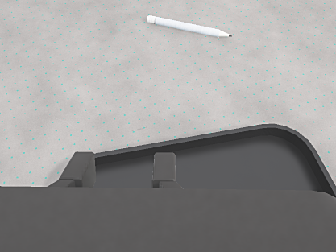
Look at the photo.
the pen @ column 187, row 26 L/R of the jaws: right
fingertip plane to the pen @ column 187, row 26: 0.269 metres
